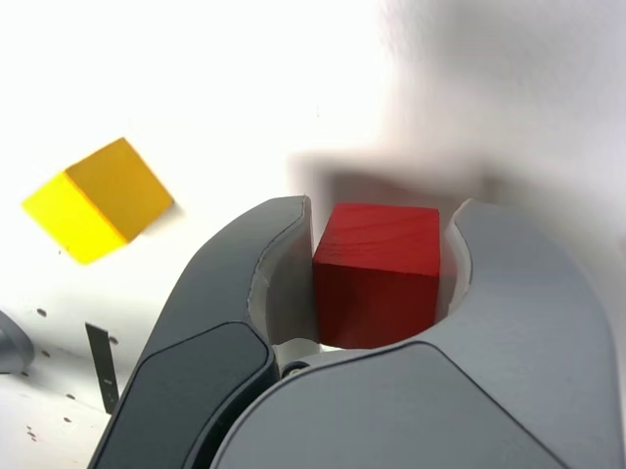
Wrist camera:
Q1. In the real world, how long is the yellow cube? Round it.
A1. Approximately 2 in.

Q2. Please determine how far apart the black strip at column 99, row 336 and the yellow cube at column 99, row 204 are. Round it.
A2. Approximately 7 in.

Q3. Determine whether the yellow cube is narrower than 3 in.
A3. yes

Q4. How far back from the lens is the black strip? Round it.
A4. Depth: 12 in.

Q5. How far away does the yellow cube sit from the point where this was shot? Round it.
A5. Depth: 6 in.

